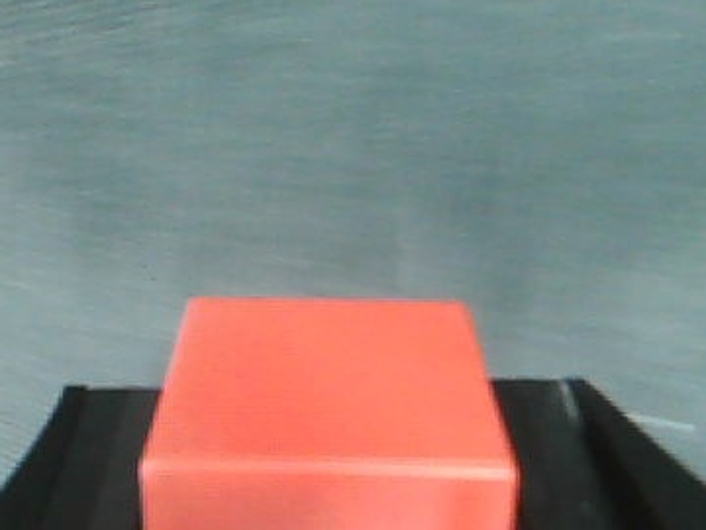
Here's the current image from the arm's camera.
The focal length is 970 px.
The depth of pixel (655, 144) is 0.147 metres.
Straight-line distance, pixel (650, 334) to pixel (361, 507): 0.086 metres.
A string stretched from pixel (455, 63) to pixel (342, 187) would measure 0.025 metres.
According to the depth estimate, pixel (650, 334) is 0.159 metres from the camera.
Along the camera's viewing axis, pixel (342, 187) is 0.147 metres out.
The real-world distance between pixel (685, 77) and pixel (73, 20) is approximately 0.090 metres.
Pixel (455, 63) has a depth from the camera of 0.141 metres.
